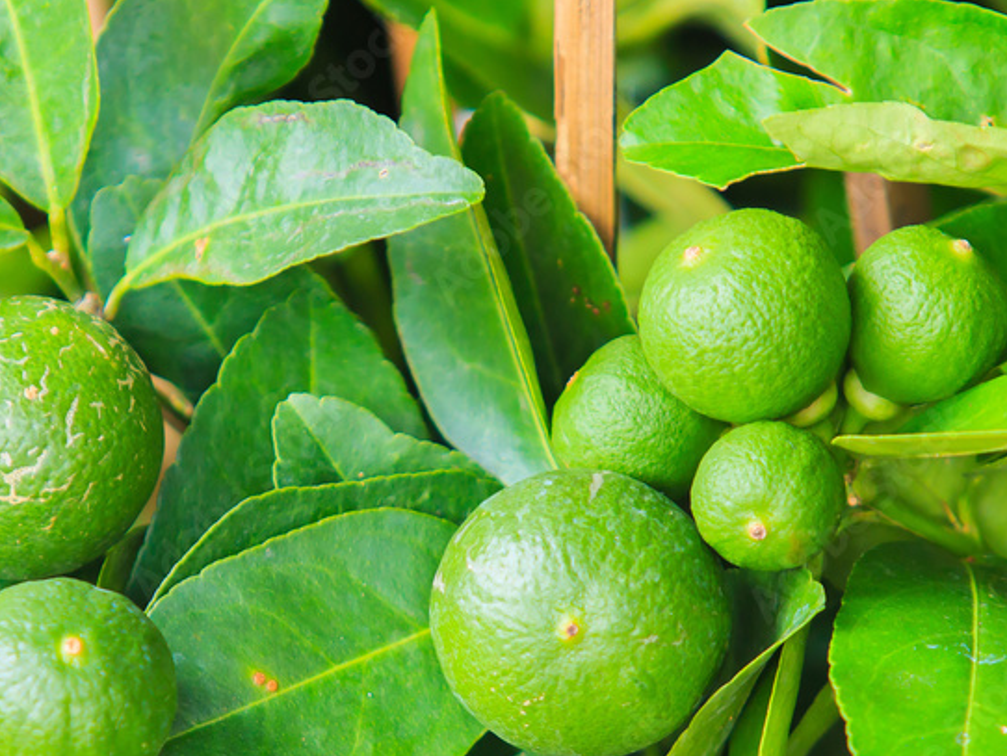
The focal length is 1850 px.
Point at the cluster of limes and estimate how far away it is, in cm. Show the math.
Pixel: (705, 439)
Edges: (476, 712), (922, 227)
Size in pixels = sqrt((922 - 476)^2 + (712 - 227)^2) = 659 px
Actual size ≈ 10.3 cm
Depth = focal length * actual size / size in pixels = 1850 * 10.3 / 659 = 28.9 cm
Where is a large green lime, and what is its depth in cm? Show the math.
Pixel: (578, 615)
Edges: (441, 571), (719, 660)
Size in pixels = sqrt((719 - 441)^2 + (660 - 571)^2) = 292 px
Actual size ≈ 4.5 cm
Depth = focal length * actual size / size in pixels = 1850 * 4.5 / 292 = 28.5 cm
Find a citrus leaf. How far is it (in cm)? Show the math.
Pixel: (463, 311)
Edges: (422, 28), (508, 482)
Size in pixels = sqrt((508 - 422)^2 + (482 - 28)^2) = 462 px
Actual size ≈ 8.3 cm
Depth = focal length * actual size / size in pixels = 1850 * 8.3 / 462 = 33.2 cm
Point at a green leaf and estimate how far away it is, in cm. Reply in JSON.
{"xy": [994, 162], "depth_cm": 28.9}
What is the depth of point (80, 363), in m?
0.306
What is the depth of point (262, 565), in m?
0.306
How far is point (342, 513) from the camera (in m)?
0.312
